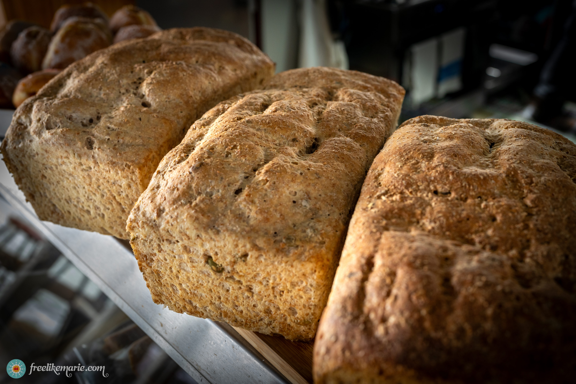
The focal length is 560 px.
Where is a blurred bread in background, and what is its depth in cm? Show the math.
Pixel: (76, 41)
Endpoints: (42, 62), (105, 23)
Apparent size = √((105 - 42)² + (62 - 23)²) = 74 px
True size ≈ 8.2 cm
Distance = focal length × true size / apparent size = 560 × 8.2 / 74 = 62.1 cm
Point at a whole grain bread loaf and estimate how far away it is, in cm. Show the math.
Pixel: (263, 199)
Endpoints: (176, 310), (362, 75)
Apparent size = √((362 - 176)² + (310 - 75)²) = 300 px
True size ≈ 20.4 cm
Distance = focal length × true size / apparent size = 560 × 20.4 / 300 = 38.1 cm
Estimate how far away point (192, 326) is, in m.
0.416
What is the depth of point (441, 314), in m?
0.301
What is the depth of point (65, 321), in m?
0.510
